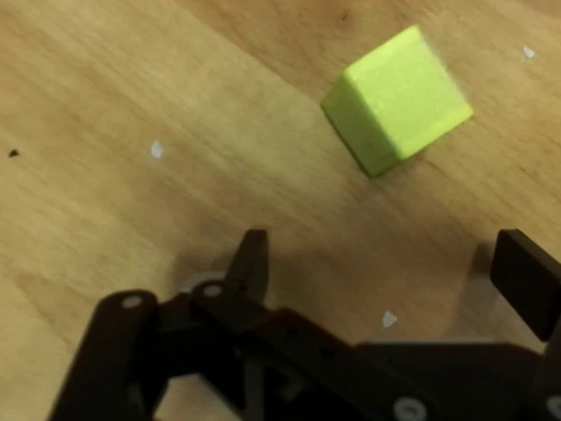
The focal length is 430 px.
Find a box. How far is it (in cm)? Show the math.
Pixel: (400, 99)
Edges: (340, 137), (445, 68)
Size in the image = √((445 - 340)² + (137 - 68)²) = 126 px
Physical size ≈ 4.3 cm
Distance = focal length · physical size / size in the image = 430 · 4.3 / 126 = 14.7 cm
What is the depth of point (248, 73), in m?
0.16
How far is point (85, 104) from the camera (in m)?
0.16
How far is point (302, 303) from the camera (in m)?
0.16
